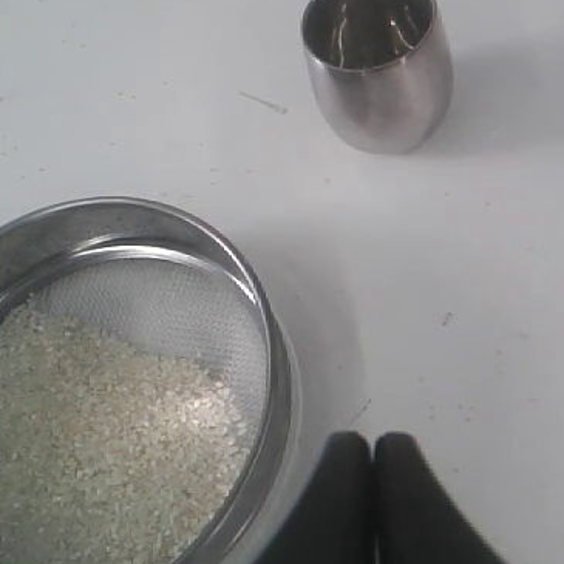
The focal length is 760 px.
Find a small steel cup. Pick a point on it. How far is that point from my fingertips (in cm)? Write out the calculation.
Where the fingertips would meet: pixel (353, 507), depth ≈ 12.0 cm
Small steel cup: pixel (374, 31), depth ≈ 40.7 cm
Ahead = object depth − fingertip depth = 40.7 − 12.0 = 28.7 cm
Right of the fingertips ≈ 1.0 cm
Down from the fingertips ≈ -17.7 cm
Distance = √(ahead² + right² + down²) = √(28.7² + 1.0² + (-17.7)²) = 33.7 cm
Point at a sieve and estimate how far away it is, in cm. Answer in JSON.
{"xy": [139, 271], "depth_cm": 42.4}
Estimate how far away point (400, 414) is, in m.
0.361
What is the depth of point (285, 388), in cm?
36.1
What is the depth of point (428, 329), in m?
0.378
